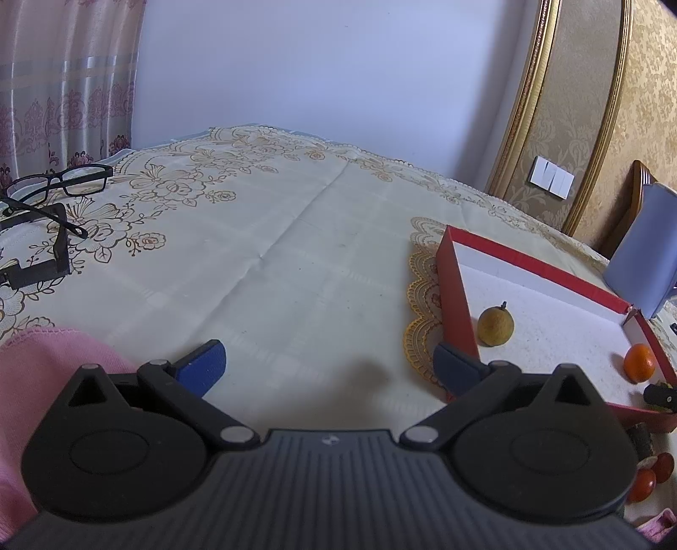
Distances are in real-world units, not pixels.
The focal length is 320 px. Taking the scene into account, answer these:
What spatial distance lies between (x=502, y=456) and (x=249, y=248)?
231mm

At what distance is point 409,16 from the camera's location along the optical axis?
2.257ft

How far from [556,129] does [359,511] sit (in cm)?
107.5

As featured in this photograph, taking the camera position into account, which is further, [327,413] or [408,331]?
[408,331]

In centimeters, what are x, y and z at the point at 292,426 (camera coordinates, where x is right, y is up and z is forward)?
(-1.8, -7.4, 13.3)

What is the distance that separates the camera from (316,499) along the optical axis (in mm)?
43

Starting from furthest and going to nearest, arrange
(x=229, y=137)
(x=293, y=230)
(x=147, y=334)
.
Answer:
(x=229, y=137)
(x=293, y=230)
(x=147, y=334)

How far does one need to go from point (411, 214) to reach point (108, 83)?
105.8 cm

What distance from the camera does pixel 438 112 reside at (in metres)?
0.834

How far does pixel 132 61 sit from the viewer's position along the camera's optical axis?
2.469 feet

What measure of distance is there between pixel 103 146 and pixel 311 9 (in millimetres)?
822

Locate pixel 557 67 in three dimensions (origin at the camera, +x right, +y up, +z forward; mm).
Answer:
(686, 602, 620)

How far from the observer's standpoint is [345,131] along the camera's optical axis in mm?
891

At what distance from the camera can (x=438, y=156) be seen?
90.3 centimetres

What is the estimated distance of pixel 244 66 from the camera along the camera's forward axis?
2.633 feet

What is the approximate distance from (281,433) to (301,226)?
0.252m

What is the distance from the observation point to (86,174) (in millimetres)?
250

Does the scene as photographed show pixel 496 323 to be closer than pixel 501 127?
Yes

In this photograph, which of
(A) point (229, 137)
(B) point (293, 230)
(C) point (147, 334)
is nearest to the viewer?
(C) point (147, 334)

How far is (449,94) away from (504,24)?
0.335 m

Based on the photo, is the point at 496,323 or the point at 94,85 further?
the point at 94,85

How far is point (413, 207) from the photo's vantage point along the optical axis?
429mm

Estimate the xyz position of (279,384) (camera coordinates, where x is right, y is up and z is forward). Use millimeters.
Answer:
(-26, -60, 151)
